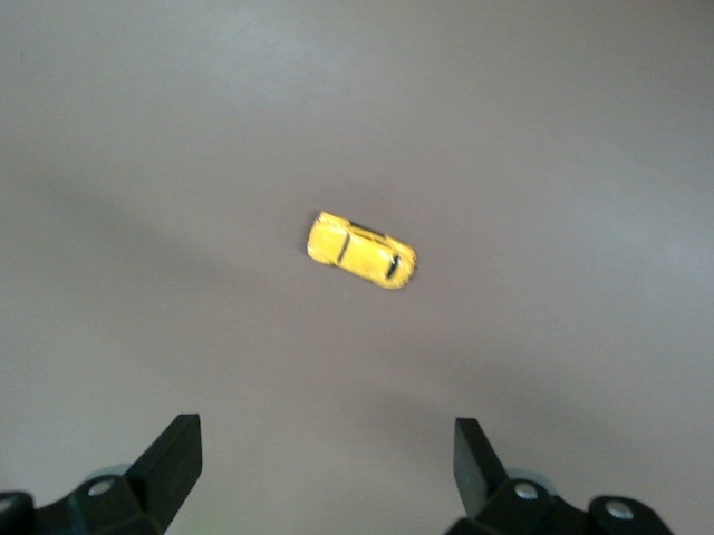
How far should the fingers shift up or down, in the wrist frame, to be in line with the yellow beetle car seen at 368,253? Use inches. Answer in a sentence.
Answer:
In the wrist camera image, the vertical offset of the yellow beetle car seen at 368,253 from the gripper's pointing line is 1.8 inches up.
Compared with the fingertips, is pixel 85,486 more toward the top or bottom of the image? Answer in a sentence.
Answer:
Pixel 85,486 is nearer the bottom of the image than the fingertips.
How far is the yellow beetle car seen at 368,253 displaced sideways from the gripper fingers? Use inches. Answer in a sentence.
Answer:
Relative to the jaws, the side-to-side position of the yellow beetle car seen at 368,253 is 0.8 inches right.
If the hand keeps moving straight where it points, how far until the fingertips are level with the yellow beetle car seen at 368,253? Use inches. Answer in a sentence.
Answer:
Moving straight along its axis, the tool tip reaches the level of the yellow beetle car seen at 368,253 after 9.7 inches.
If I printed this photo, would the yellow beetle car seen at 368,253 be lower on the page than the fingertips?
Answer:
No.
